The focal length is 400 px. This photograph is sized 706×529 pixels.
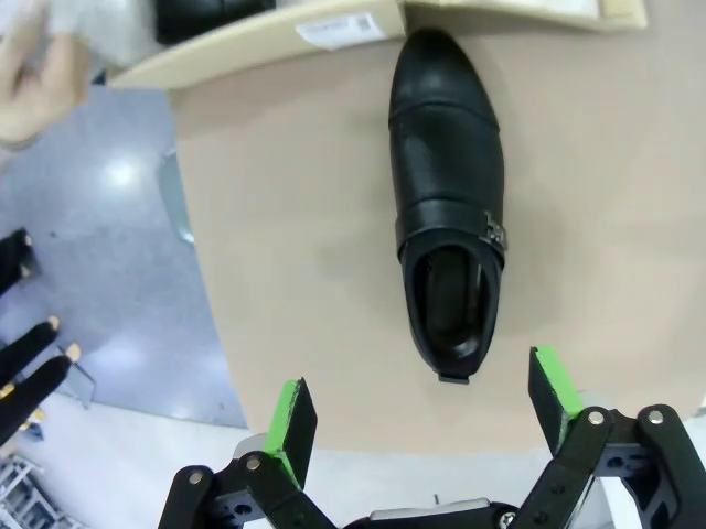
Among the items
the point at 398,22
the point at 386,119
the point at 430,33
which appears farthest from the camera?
the point at 386,119

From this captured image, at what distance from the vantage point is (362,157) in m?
0.340

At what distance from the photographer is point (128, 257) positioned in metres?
1.549

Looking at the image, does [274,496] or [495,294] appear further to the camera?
[495,294]

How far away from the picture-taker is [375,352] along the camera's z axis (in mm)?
406

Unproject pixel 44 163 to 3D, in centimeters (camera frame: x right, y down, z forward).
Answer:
(-149.9, -52.0, 147.4)

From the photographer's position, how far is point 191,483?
0.088 m

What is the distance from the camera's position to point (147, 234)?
4.882 ft

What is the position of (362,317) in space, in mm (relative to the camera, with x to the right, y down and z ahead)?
(8, 46, 395)

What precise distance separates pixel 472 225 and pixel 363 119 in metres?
0.142

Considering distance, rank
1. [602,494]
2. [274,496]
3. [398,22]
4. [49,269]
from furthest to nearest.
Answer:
[49,269] > [602,494] > [398,22] > [274,496]

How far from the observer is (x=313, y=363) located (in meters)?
0.425

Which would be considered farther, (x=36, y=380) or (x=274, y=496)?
(x=36, y=380)

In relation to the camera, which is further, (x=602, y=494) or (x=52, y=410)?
(x=52, y=410)

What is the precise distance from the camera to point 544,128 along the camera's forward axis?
0.990 feet

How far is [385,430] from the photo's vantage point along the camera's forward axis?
1.450 ft

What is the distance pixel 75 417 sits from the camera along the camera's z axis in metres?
2.127

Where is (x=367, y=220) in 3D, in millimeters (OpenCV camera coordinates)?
(12, -45, 359)

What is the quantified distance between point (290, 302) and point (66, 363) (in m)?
2.164

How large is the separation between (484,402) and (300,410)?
33.8 cm

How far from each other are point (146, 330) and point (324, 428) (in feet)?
5.069

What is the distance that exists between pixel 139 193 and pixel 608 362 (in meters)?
1.604

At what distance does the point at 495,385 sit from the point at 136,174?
1.514 meters
